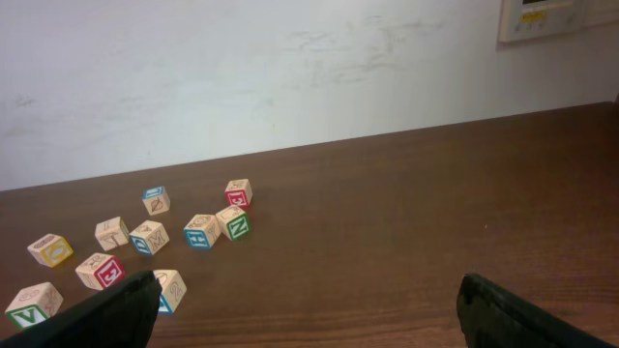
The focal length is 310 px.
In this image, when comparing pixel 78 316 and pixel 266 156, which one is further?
pixel 266 156

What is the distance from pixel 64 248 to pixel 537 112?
2.738 ft

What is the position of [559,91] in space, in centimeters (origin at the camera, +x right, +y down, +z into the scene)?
(47.9, -15.5, 58.9)

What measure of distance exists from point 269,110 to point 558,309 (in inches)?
19.67

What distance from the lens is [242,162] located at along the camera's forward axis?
612 mm

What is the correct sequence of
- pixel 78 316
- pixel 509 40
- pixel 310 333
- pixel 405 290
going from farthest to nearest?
pixel 509 40
pixel 405 290
pixel 310 333
pixel 78 316

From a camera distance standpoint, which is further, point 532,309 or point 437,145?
point 437,145

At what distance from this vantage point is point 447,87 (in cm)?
58.3

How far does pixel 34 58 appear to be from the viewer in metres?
0.549

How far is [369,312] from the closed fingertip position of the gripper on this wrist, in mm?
217

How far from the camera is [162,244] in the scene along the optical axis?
1.358 ft

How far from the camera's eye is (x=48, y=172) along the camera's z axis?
65.9 cm

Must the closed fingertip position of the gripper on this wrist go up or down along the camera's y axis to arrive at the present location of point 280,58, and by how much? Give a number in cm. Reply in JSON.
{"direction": "up", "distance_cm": 23.7}

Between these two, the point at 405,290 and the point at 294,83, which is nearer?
the point at 405,290

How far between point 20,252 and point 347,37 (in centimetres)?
60.9

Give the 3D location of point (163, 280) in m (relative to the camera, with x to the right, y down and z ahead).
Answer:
(-0.145, 0.109, 0.316)

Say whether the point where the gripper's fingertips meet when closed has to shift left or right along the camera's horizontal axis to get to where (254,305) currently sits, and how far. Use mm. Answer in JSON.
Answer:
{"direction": "left", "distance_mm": 51}

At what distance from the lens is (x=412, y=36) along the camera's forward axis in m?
0.538

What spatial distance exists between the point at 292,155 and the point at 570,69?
21.04 inches

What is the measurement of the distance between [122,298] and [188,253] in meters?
0.343

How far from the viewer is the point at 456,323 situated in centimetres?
26.2

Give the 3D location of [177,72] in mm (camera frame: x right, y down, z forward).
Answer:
(-233, -182, 563)

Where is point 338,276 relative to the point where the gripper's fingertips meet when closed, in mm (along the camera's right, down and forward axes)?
(34, 74, 232)

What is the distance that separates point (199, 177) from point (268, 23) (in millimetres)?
298

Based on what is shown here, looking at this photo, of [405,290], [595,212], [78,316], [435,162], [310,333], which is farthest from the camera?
[435,162]

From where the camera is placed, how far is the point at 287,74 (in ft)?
1.863

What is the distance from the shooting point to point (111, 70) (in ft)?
1.835
